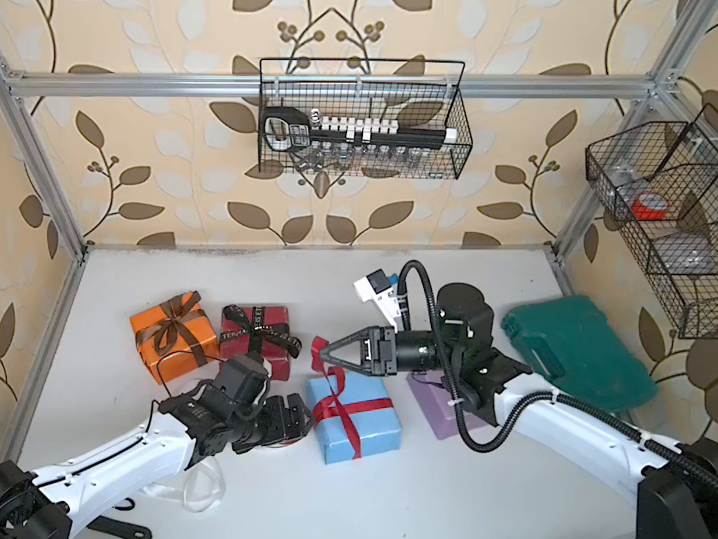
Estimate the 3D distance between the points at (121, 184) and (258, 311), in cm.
43.4
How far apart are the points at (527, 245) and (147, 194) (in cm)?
91.6
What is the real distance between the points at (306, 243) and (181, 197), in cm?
31.9
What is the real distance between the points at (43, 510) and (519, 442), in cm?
49.0
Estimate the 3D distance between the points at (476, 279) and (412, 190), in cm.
25.2
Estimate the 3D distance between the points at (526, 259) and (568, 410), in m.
0.75
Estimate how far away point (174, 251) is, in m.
1.23
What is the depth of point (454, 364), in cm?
63.8
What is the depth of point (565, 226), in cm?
119.7
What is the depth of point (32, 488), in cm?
45.6
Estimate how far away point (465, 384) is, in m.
0.63
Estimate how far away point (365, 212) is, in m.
1.19
